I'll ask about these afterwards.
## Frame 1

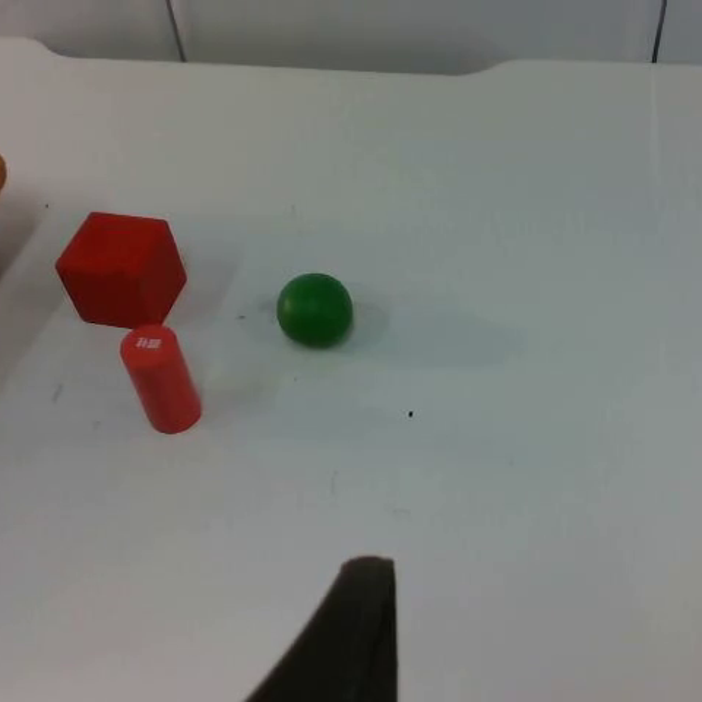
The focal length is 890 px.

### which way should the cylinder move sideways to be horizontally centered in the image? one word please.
Right.

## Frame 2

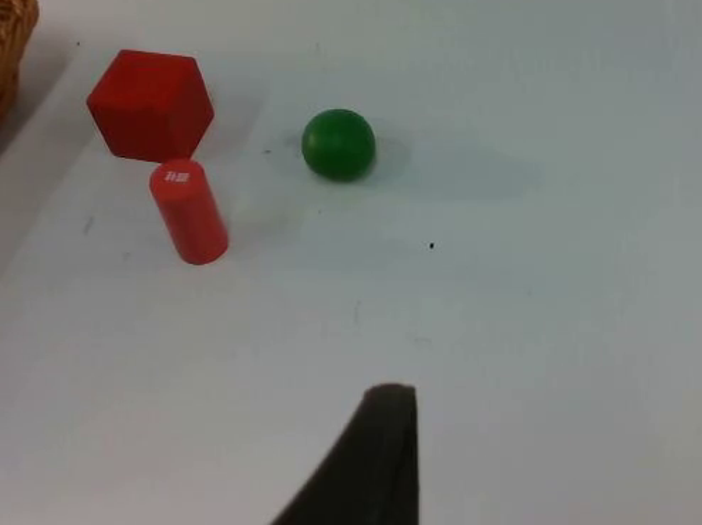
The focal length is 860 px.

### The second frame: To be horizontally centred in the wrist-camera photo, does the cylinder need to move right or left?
Right.

